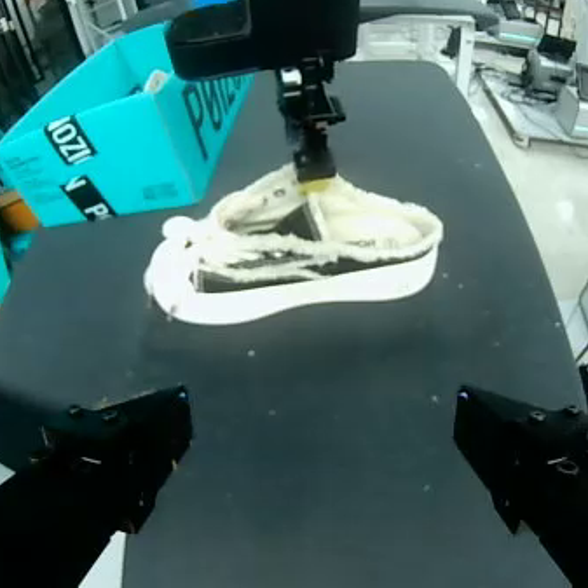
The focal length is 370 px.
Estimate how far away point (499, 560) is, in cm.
17.8
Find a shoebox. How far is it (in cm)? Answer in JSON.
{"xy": [126, 140], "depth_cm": 34.0}
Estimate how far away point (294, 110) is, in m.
0.199
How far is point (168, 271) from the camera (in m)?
0.300
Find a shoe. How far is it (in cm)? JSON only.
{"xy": [278, 246], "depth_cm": 24.9}
